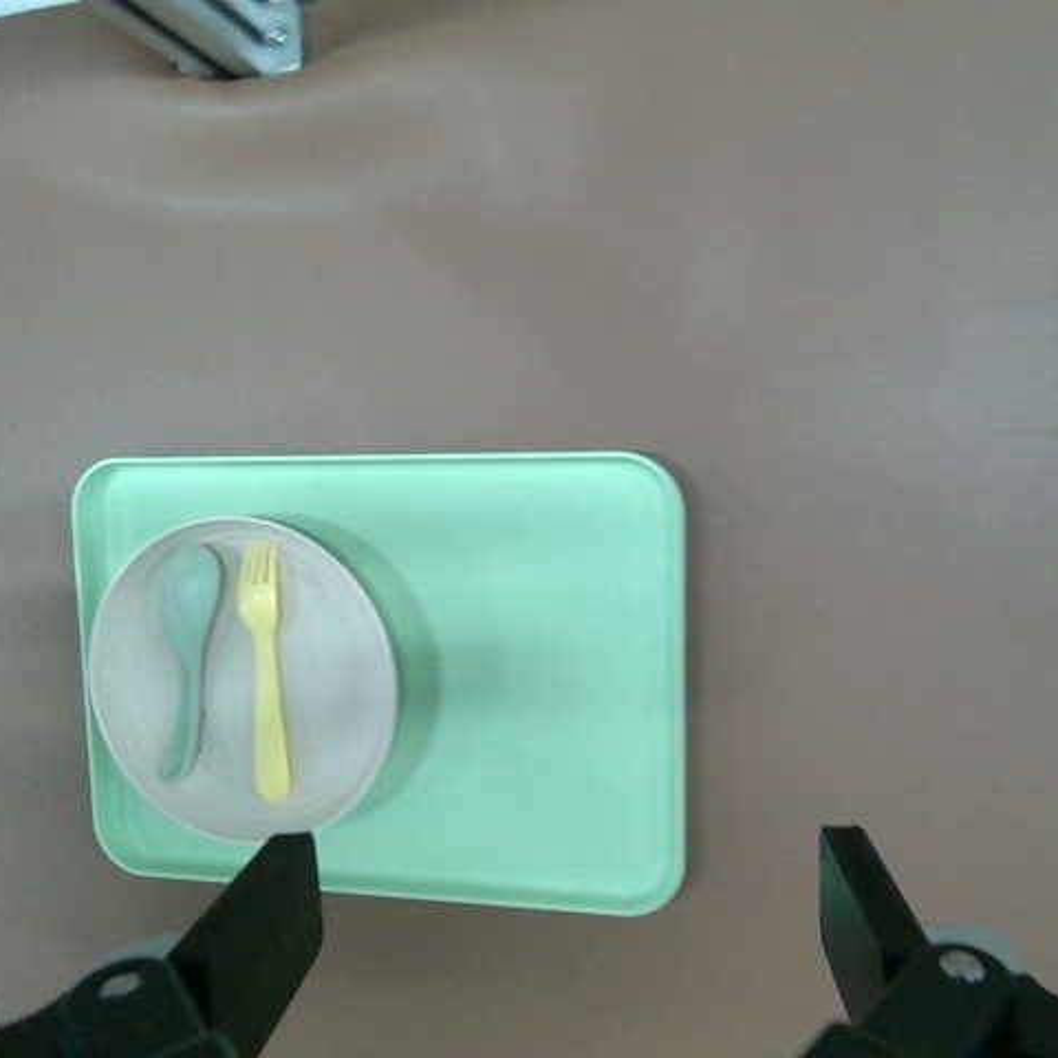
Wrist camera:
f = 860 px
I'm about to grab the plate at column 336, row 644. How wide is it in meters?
around 0.186 m
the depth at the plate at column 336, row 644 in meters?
around 0.509 m
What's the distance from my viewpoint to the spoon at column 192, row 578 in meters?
around 0.495 m
